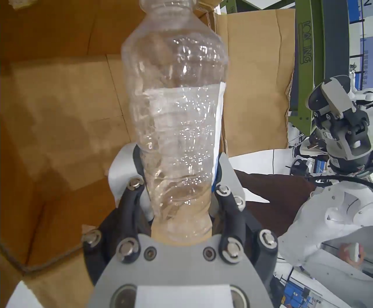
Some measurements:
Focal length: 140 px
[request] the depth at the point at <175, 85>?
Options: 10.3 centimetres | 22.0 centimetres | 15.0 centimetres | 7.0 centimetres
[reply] 7.0 centimetres
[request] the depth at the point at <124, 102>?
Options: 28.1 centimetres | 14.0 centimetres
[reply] 28.1 centimetres
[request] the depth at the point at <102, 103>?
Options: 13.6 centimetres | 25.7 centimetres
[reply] 25.7 centimetres
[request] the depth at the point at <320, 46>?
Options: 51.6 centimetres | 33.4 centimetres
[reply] 51.6 centimetres
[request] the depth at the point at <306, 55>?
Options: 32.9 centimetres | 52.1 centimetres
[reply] 52.1 centimetres
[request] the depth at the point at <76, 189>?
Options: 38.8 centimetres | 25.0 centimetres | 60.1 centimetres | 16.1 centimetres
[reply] 25.0 centimetres
